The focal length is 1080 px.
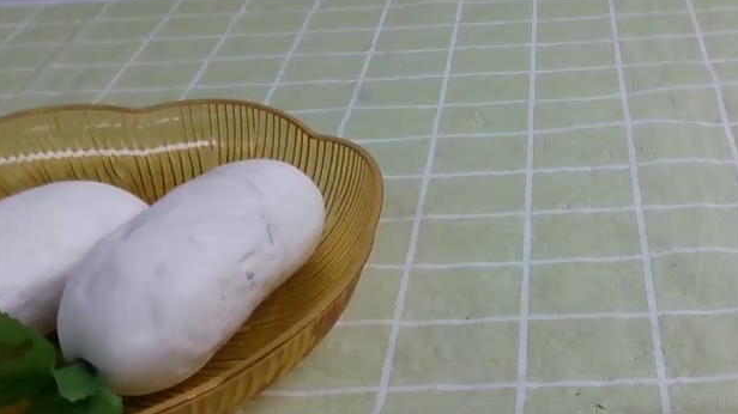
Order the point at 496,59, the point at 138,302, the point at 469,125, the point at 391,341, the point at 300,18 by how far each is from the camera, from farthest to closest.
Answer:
the point at 300,18
the point at 496,59
the point at 469,125
the point at 391,341
the point at 138,302

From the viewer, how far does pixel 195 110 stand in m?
0.502

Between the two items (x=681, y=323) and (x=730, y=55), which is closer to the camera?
(x=681, y=323)

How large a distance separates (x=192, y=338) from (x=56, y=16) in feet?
1.571

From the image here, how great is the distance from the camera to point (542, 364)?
14.77 inches

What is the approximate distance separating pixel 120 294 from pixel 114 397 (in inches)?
1.32

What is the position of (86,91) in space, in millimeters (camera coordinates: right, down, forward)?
(-158, -64, 657)

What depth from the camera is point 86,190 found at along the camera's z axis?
42.4 cm

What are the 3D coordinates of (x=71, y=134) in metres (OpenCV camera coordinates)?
(-0.129, -0.031, 0.506)

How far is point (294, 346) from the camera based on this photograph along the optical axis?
358 millimetres

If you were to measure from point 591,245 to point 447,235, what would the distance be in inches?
2.44

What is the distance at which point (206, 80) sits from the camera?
651 mm

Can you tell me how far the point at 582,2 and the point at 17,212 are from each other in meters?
0.408

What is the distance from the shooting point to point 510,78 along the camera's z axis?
603mm

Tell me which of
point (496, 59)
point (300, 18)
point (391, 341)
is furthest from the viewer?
point (300, 18)

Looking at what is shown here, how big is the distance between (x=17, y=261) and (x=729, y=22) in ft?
1.424

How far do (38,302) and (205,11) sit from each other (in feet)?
1.346

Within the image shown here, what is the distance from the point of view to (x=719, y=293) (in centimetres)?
39.7

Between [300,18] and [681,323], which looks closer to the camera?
[681,323]

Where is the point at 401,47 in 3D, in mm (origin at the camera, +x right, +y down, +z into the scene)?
(20, -95, 663)

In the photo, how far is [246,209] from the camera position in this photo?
0.387 m

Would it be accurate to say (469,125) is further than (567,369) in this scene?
Yes

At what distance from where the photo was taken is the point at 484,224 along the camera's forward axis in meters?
0.466
